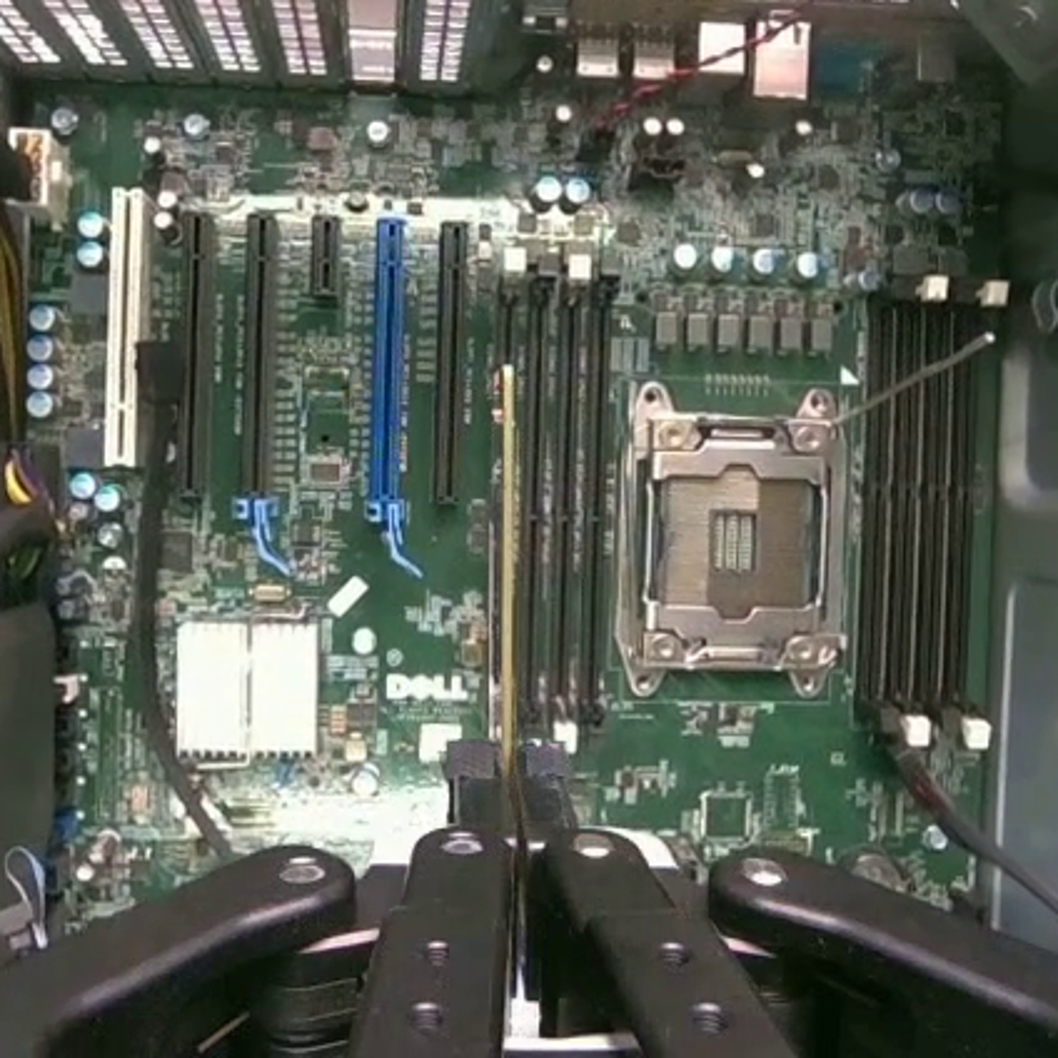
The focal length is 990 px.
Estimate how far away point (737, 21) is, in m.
0.30
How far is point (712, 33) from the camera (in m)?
0.30
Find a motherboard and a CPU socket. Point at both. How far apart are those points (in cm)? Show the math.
Motherboard: at (724, 570), depth ≈ 32.4 cm
CPU socket: at (734, 502), depth ≈ 32.3 cm
Difference in the image plane ≈ 2.2 cm
Depth difference = 32.4 − 32.3 = 0.1 cm
Straight-line distance = √(difference in the image plane² + depth difference²) = √(2.2² + 0.1²) = 2.2 cm
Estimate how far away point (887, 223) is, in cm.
32.8
